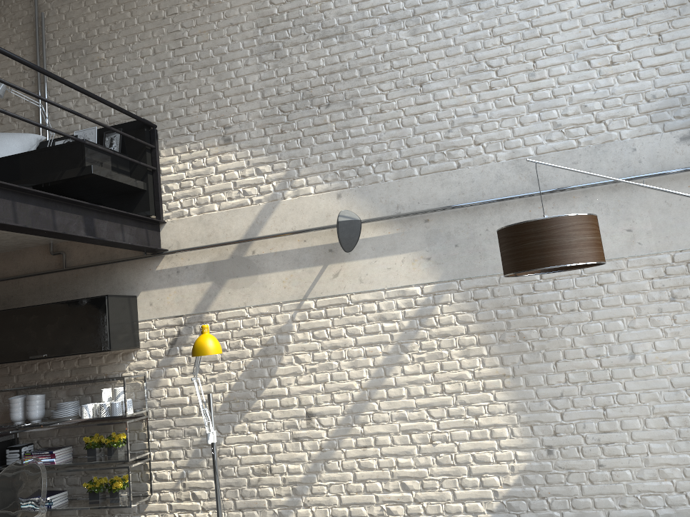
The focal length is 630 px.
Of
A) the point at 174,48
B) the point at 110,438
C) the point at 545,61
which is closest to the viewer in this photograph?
the point at 545,61

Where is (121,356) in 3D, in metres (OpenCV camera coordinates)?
(-1.81, 0.80, 5.16)

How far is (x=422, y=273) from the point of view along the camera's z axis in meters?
4.54

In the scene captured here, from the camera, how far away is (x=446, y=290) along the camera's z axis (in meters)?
4.49

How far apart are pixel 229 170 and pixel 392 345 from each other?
1892mm

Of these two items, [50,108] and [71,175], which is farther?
[50,108]

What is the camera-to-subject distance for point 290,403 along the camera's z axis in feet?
15.5

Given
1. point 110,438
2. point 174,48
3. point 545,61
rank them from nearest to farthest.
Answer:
point 545,61 → point 110,438 → point 174,48

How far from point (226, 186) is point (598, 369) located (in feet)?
9.93

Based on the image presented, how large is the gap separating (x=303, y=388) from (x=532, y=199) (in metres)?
2.14

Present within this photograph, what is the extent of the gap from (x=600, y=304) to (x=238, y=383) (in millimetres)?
2657

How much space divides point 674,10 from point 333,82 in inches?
95.4

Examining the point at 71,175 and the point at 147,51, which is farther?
the point at 147,51

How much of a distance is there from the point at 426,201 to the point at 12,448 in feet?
12.4

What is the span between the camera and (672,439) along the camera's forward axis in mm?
4050

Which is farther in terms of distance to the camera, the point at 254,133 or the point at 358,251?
the point at 254,133

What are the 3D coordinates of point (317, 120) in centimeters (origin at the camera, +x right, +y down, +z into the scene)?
(-21, -107, 485)

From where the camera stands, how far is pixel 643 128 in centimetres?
421

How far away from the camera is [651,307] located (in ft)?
13.5

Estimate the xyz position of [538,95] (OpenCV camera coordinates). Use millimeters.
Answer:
(1363, -1151, 4415)

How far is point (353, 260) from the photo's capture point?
4.69 meters

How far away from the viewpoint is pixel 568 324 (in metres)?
4.27

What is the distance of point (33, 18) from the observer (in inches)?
224
